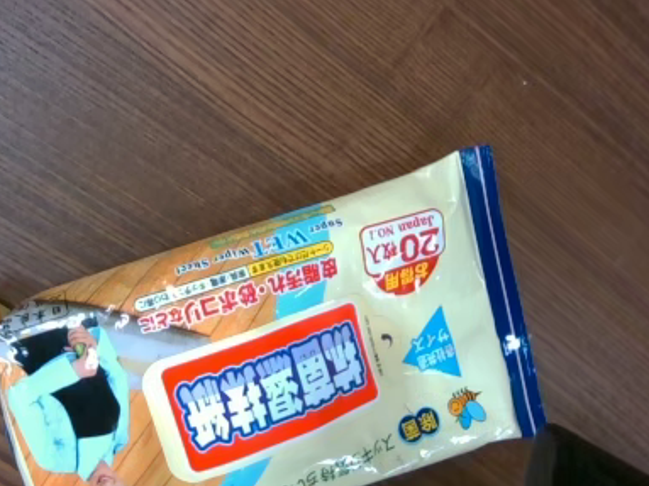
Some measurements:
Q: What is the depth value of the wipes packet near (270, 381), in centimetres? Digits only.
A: 20.9
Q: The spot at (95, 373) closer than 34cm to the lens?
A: yes
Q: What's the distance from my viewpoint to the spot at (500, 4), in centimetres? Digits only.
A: 26.9
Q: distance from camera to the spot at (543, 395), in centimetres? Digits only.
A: 29.1
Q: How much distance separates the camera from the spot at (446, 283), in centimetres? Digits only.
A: 24.4
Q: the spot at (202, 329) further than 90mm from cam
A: yes
